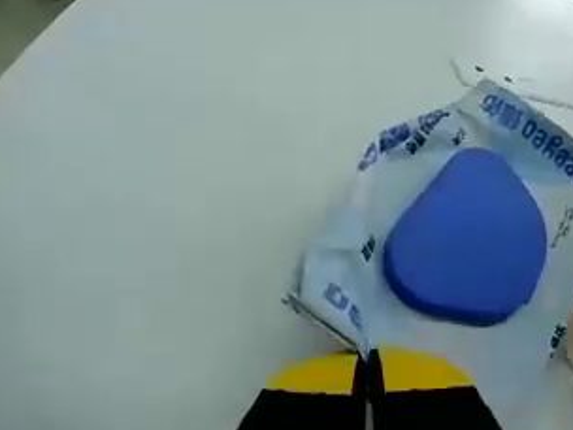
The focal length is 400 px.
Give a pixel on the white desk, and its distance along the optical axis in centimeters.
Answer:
(130, 140), 25.2 centimeters

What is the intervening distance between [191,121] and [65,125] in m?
0.100

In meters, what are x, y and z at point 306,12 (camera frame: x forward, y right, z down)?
(0.399, 0.015, -0.222)

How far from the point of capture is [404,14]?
0.429m

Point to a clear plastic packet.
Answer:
[460,225]

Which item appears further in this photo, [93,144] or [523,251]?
[93,144]

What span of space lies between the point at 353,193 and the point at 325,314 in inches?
2.29

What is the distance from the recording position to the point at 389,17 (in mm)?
414

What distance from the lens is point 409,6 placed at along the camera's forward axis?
17.78 inches

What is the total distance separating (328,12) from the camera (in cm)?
40.7

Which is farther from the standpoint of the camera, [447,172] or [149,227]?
[149,227]

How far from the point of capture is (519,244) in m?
0.156

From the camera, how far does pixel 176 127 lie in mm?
263

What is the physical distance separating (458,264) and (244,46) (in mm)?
281

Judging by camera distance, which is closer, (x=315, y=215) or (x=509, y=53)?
(x=315, y=215)

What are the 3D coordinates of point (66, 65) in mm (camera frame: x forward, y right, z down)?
(304, -207, -125)

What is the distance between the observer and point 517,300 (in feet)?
0.460

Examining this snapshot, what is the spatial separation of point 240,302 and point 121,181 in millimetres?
107

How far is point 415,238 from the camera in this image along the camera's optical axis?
0.496 feet
